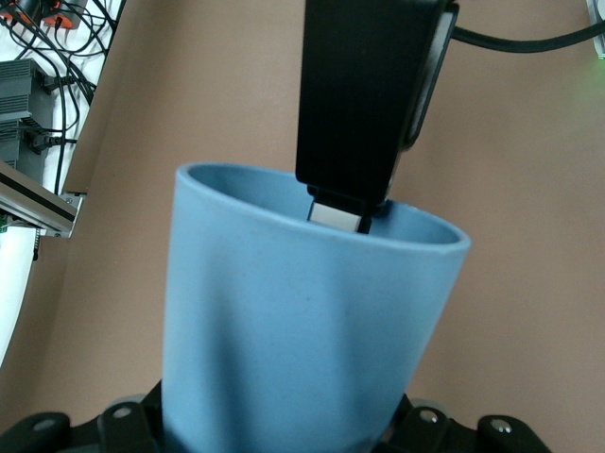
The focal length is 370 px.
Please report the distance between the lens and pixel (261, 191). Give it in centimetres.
roughly 14.2 centimetres
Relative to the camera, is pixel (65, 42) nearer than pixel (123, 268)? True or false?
false
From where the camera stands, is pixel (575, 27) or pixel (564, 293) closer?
pixel (564, 293)
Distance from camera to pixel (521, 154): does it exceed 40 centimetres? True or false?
true
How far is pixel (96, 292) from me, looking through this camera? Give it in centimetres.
roughly 53.5 centimetres
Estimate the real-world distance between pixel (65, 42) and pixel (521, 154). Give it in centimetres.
roughly 85.4 centimetres
